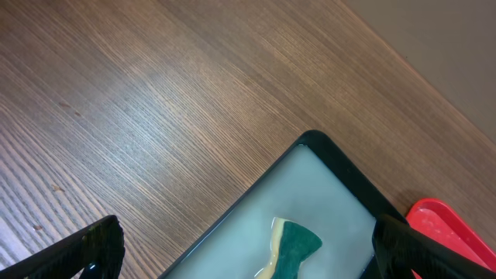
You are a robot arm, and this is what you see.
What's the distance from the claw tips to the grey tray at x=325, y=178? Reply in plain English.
The gap is 26.5cm.
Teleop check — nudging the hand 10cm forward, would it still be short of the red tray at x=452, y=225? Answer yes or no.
yes
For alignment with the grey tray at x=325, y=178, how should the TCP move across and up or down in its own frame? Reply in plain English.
Move the gripper 10.4cm right and 12.3cm down.
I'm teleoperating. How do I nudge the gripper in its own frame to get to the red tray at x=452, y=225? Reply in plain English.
Go 29.9cm right, 19.9cm down and 20.2cm forward.
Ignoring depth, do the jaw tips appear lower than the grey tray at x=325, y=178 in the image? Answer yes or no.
Yes.
